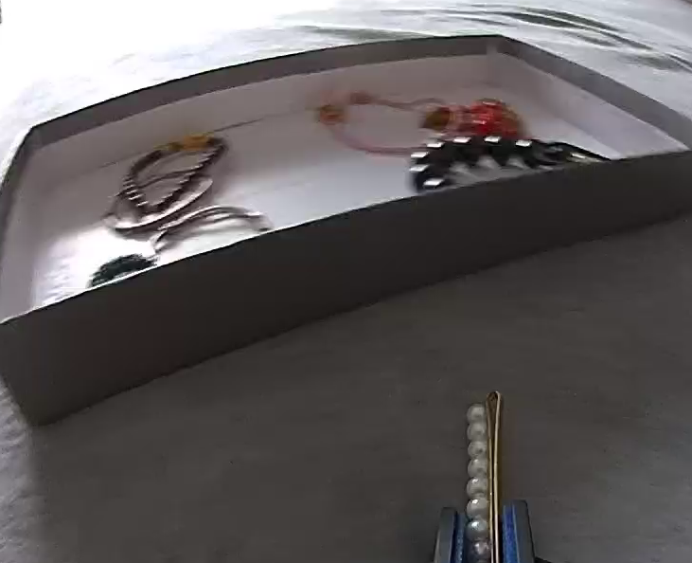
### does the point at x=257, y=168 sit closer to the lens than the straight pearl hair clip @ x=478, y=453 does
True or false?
false

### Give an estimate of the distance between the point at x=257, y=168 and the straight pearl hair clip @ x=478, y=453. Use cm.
18.7 cm

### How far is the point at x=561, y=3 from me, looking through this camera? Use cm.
66.1 cm

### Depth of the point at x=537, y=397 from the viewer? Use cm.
14.9 cm

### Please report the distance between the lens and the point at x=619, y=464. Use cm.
12.7 cm

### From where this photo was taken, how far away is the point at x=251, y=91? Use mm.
317 mm

